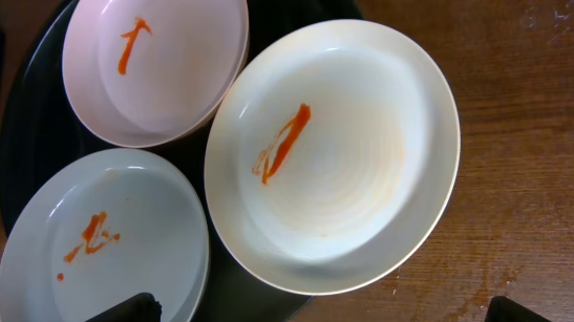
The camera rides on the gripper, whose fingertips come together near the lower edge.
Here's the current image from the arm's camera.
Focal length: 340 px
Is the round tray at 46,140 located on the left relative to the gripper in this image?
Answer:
yes
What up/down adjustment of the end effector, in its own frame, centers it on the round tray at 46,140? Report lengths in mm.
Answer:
down by 24 mm
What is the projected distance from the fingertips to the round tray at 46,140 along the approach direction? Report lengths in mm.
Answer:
around 248 mm
